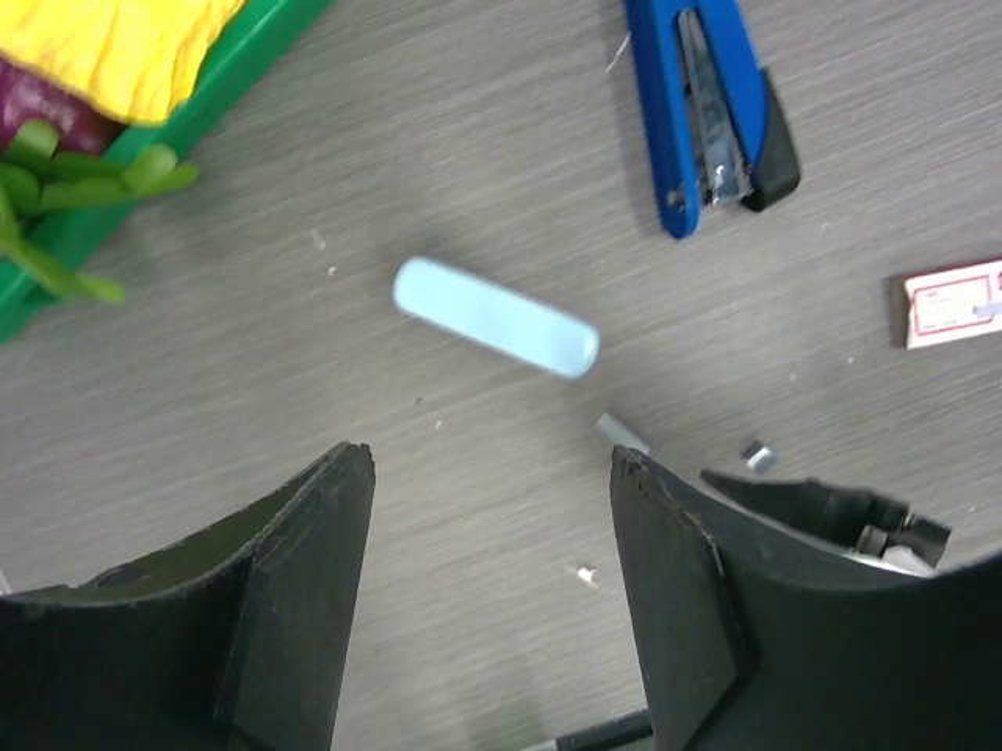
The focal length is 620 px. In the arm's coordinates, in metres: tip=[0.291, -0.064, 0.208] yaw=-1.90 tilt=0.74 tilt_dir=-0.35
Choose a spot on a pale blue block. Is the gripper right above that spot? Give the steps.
Pale blue block: at (495, 318)
Spot straight below the gripper: (484, 363)
Offset right in the image ≈ 0.005 m
Offset up in the image ≈ 0.027 m
Image right, in the arm's axes = (cos(yaw), sin(yaw)) = (cos(-1.90), sin(-1.90)) = (-0.323, -0.946)
Image up, in the arm's axes = (-sin(yaw), cos(yaw)) = (0.946, -0.323)
Move = offset right × image right + offset up × image up = 0.005 × (-0.323, -0.946) + 0.027 × (0.946, -0.323) = (0.024, -0.013) m
Target = tip + move = (0.291, -0.064) + (0.024, -0.013) = (0.315, -0.077) m
Distance to move = √(0.024² + (-0.013)²) = 0.027 m
Lined up (within 0.02 m)? 0.027 ≥ 0.02, so no
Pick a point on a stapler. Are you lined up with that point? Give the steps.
Stapler: at (710, 116)
Spot straight below the gripper: (484, 363)
Offset right in the image ≈ 0.112 m
Offset up in the image ≈ 0.126 m
Image right, in the arm's axes = (cos(yaw), sin(yaw)) = (cos(-1.90), sin(-1.90)) = (-0.323, -0.946)
Image up, in the arm's axes = (-sin(yaw), cos(yaw)) = (0.946, -0.323)
Move = offset right × image right + offset up × image up = 0.112 × (-0.323, -0.946) + 0.126 × (0.946, -0.323) = (0.083, -0.147) m
Target = tip + move = (0.291, -0.064) + (0.083, -0.147) = (0.374, -0.211) m
Distance to move = √(0.083² + (-0.147)²) = 0.169 m
Lined up (within 0.02 m)? 0.169 ≥ 0.02, so no
